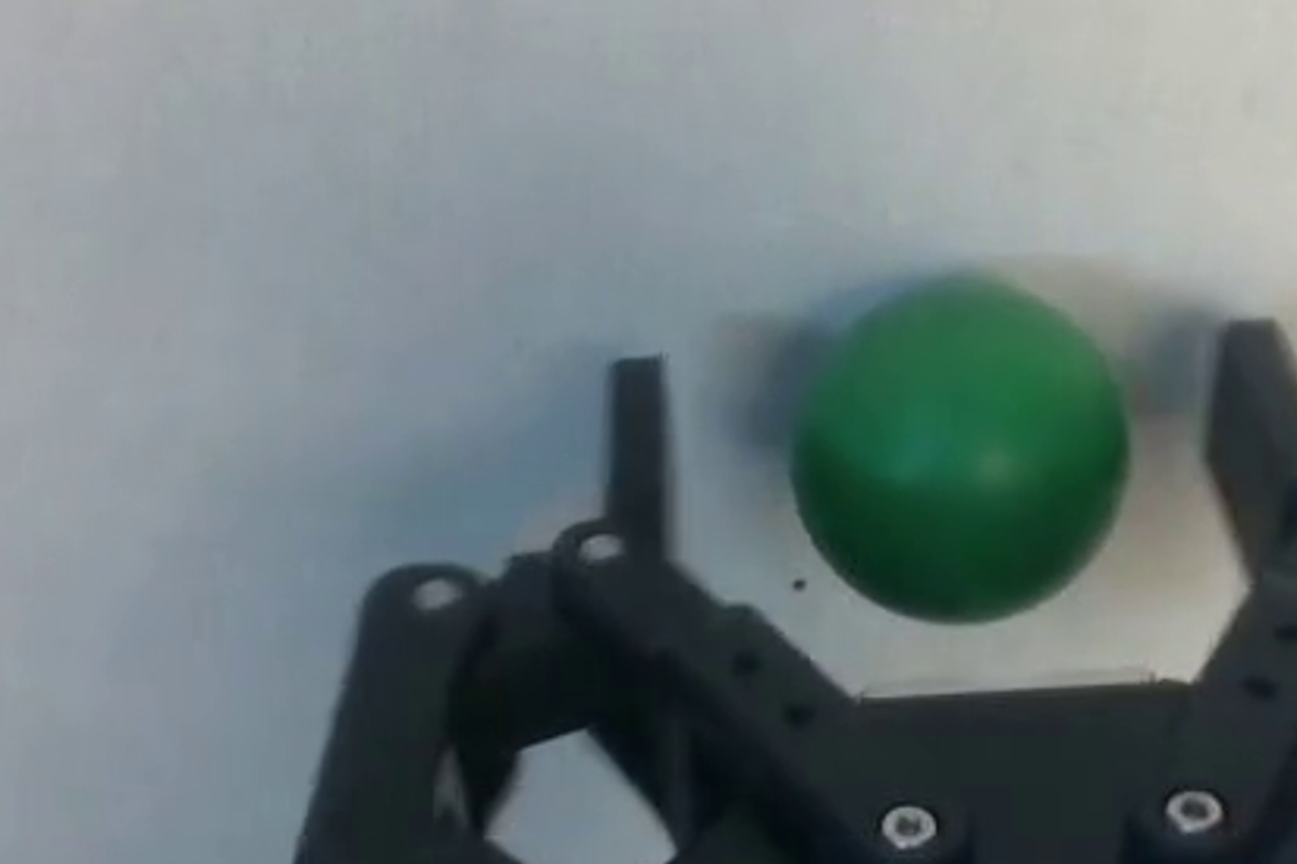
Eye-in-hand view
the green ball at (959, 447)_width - 4 cm.
